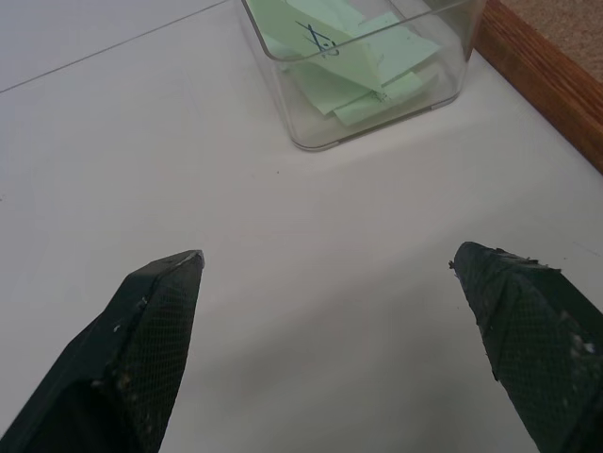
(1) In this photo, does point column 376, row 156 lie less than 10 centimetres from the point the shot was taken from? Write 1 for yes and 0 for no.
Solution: 0
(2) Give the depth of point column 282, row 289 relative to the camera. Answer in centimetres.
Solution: I'd estimate 15.2 centimetres.
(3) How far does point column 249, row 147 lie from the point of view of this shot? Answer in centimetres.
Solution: It's about 20.3 centimetres away.
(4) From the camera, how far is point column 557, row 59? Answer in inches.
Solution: Approximately 7.1 inches.
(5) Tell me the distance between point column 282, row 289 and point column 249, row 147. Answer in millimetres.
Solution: 89 millimetres or so.
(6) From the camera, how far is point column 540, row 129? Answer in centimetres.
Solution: It's about 17.5 centimetres away.
